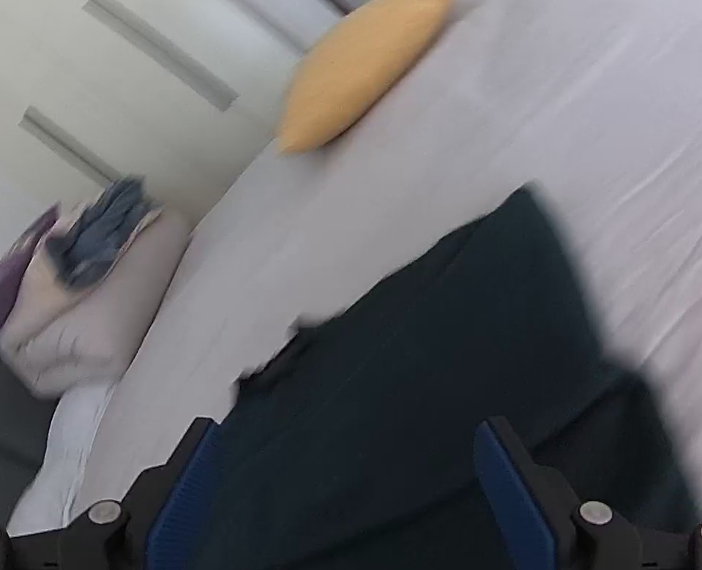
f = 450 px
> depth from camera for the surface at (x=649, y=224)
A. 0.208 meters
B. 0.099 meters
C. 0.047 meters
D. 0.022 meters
A. 0.208 meters
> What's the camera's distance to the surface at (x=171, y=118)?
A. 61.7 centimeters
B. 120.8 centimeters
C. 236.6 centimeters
C. 236.6 centimeters
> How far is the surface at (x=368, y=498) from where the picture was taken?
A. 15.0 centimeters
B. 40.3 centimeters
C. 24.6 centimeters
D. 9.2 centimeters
C. 24.6 centimeters
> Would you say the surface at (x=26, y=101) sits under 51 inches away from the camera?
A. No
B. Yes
A. No
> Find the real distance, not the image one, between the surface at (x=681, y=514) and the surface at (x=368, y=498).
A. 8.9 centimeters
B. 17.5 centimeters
B. 17.5 centimeters
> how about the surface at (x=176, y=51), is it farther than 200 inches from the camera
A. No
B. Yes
A. No
